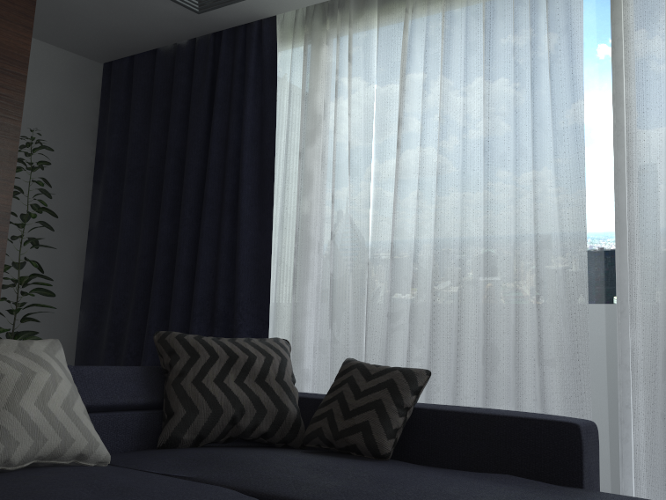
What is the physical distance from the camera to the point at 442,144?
3689 millimetres

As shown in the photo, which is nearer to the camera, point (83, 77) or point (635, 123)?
point (635, 123)

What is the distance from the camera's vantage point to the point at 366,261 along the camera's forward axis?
12.8 feet

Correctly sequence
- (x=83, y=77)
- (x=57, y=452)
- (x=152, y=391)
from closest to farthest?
(x=57, y=452), (x=152, y=391), (x=83, y=77)

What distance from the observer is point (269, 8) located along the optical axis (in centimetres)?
428

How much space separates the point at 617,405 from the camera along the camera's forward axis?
321 centimetres

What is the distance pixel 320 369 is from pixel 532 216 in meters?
1.34

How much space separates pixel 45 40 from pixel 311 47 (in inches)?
72.6

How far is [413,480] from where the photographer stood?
234cm

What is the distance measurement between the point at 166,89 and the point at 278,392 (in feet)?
8.36

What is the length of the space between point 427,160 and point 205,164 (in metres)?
1.50

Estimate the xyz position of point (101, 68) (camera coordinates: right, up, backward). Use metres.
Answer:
(-1.59, 1.25, -5.31)

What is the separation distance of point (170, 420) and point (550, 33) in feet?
7.56

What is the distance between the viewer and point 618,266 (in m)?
3.24

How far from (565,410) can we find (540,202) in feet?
2.90

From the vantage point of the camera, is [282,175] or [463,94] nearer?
[463,94]

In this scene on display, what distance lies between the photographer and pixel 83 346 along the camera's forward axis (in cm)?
505

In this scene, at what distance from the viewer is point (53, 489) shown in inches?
79.7

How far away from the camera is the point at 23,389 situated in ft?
7.67

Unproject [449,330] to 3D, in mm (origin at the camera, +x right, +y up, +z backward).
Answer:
(538, -371, -3617)

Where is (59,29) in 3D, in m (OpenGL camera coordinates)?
(-1.68, 1.35, -4.74)

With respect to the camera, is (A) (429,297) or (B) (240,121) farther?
(B) (240,121)

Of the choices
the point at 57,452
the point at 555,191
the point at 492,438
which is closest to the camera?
the point at 57,452
